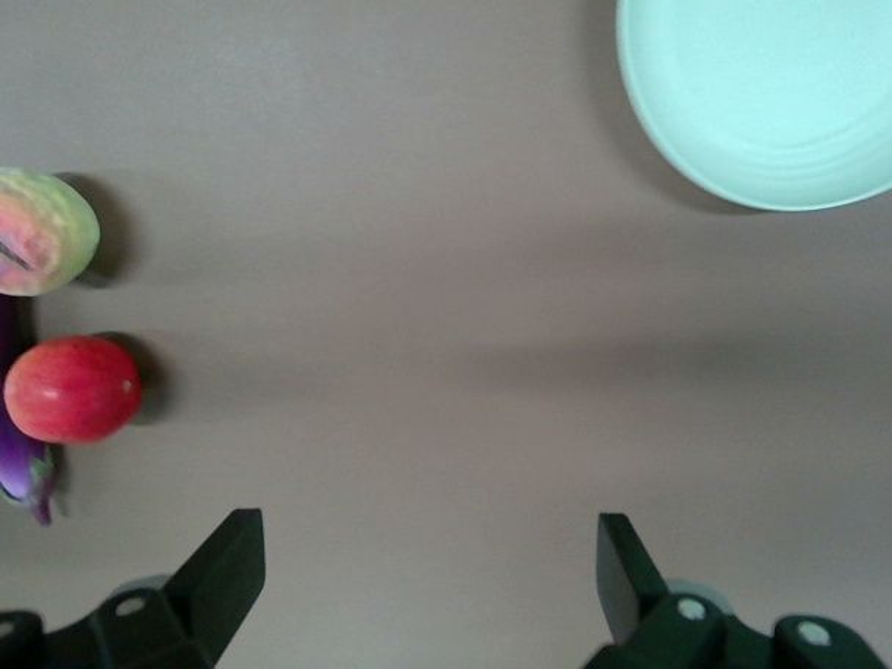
**Up or down in my own frame, to aim at the green plate seen at (784, 81)?**
up

**The red apple seen at (74, 386) sits on which side of the fingers, left or right?**
left

**how far is the green plate seen at (784, 81) off the gripper centerline, left or right? Give it in inches. Count right as positive.**
8.0

**Estimate the camera's range to the red apple seen at (74, 386). Give it in inches.**
15.0

**Would moving the gripper 5.3 inches in its pointing direction leave it still before the green plate seen at (784, 81)? Return a boolean.**
True

